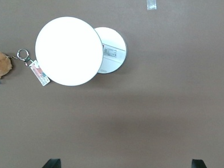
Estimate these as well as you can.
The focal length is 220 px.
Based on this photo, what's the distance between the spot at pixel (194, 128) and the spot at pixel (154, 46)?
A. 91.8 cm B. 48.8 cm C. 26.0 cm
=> C. 26.0 cm
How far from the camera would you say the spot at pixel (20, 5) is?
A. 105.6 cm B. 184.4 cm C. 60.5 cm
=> C. 60.5 cm
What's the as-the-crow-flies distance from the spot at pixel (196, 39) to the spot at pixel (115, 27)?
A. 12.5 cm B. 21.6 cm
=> B. 21.6 cm
